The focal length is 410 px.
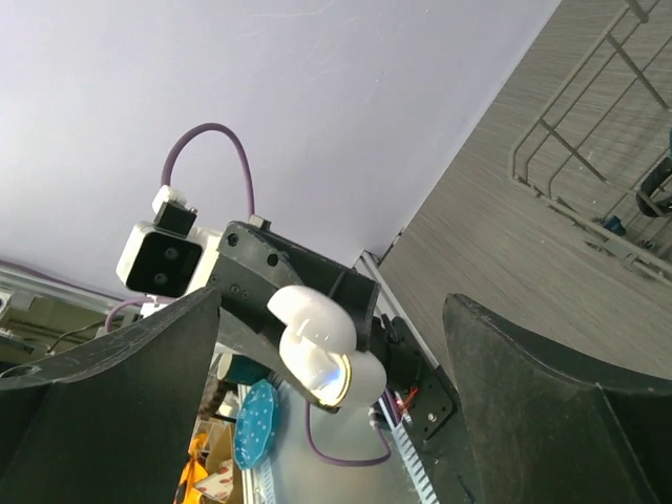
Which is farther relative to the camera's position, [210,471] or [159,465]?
[210,471]

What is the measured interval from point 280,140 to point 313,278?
516 mm

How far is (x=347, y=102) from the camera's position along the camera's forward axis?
2.312 ft

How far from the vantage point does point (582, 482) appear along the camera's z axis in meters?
0.07

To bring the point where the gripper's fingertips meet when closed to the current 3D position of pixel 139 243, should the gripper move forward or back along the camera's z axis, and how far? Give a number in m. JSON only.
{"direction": "forward", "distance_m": 0.100}

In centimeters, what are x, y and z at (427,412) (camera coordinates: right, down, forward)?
(12.2, 21.6, 55.1)

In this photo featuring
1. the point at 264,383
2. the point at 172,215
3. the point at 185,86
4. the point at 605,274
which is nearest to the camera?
the point at 172,215

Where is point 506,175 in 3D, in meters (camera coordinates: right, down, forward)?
(0.249, -0.112, 0.604)

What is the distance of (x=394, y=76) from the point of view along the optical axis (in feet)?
2.31

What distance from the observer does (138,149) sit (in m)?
0.66

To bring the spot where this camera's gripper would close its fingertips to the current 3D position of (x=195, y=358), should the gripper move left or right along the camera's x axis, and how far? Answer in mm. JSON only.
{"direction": "left", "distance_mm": 40}

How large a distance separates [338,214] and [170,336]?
27.79 inches

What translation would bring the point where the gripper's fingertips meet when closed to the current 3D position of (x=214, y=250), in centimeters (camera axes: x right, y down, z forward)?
(-7.9, -1.9, 12.6)

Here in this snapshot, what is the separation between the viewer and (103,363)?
0.253 feet

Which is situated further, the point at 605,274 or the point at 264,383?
the point at 264,383

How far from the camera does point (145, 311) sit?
46.2 centimetres

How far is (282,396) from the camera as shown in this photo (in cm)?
93.0

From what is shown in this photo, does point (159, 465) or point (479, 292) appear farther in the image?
point (479, 292)

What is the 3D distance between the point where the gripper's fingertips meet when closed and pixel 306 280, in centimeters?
9.5

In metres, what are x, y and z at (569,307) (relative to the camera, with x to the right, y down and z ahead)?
(0.256, 0.061, 0.450)

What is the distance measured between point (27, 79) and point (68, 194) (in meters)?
0.17

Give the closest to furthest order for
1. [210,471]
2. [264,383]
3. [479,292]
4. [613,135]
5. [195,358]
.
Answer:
[195,358] < [613,135] < [479,292] < [264,383] < [210,471]

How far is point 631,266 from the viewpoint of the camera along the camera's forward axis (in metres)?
0.39

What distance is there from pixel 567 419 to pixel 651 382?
14 mm

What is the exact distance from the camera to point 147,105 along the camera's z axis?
632 millimetres

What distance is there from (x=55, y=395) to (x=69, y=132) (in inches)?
27.58

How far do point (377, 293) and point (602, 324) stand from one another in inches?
11.96
